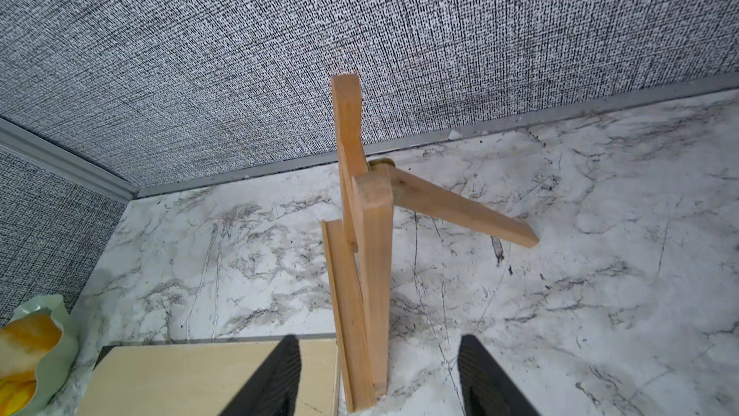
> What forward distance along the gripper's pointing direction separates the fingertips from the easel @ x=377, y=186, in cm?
3.8
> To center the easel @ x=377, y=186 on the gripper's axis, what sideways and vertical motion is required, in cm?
0.2 left, then 4.1 up
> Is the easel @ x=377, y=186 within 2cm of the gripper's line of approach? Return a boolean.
false
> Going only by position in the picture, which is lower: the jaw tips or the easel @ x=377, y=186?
the jaw tips
